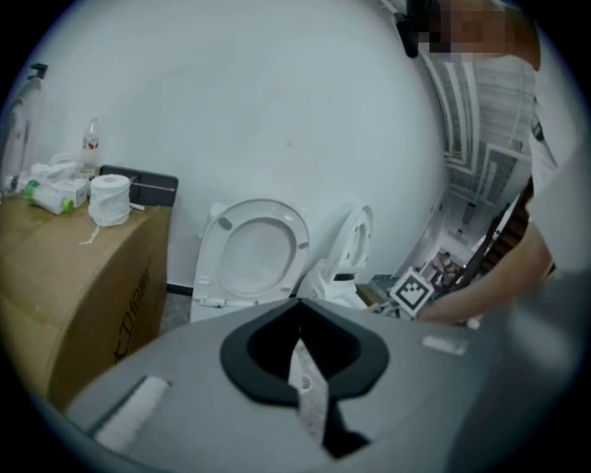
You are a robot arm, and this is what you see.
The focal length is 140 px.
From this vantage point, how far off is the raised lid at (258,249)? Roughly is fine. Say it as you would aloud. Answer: Four hundred thirty-nine millimetres
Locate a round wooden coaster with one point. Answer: No round wooden coaster in view
